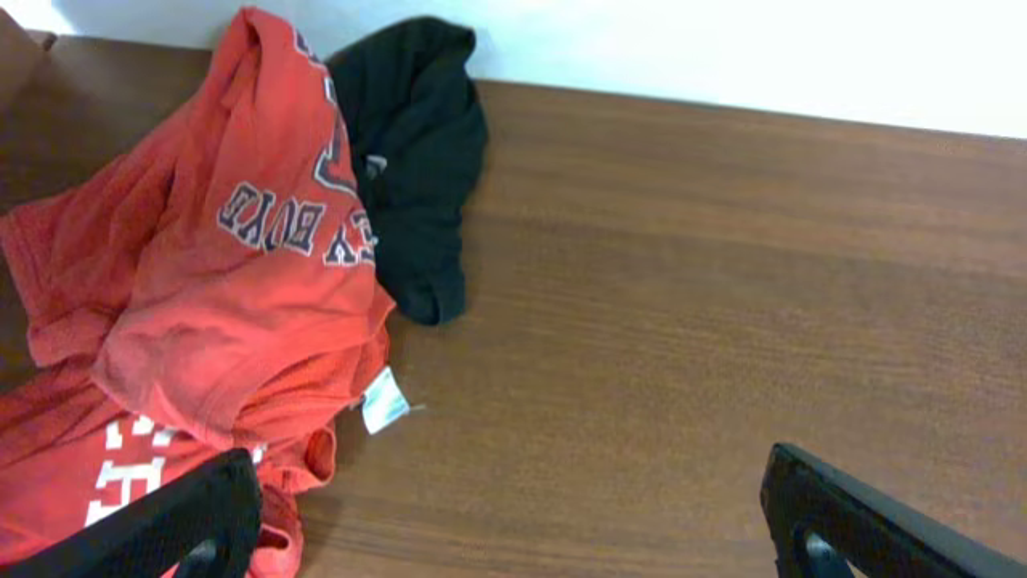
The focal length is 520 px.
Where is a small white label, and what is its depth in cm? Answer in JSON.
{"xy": [387, 407], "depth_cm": 37.1}
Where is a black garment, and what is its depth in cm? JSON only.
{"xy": [405, 89], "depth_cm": 43.1}
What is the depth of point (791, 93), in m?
0.469
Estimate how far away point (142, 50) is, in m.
0.514
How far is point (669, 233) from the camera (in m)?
0.432
